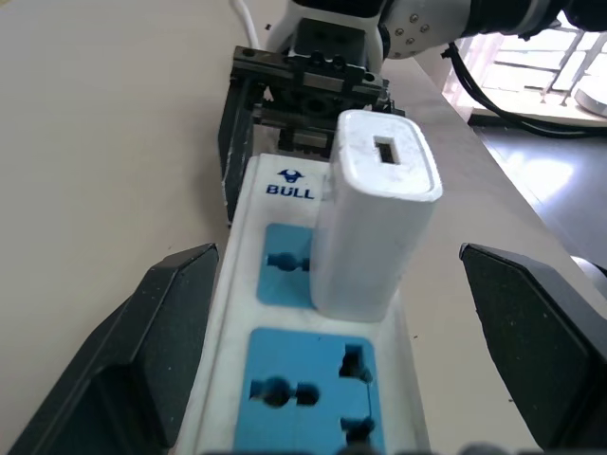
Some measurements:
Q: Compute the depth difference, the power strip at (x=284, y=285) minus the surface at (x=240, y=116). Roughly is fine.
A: around -6 cm
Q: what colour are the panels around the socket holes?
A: Blue
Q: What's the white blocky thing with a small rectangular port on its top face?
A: A USB charger plug
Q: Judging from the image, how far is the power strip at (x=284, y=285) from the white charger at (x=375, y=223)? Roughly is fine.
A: around 4 cm
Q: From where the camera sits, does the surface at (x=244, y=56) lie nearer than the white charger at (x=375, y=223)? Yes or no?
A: no
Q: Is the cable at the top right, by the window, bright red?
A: No, the cable there is black.
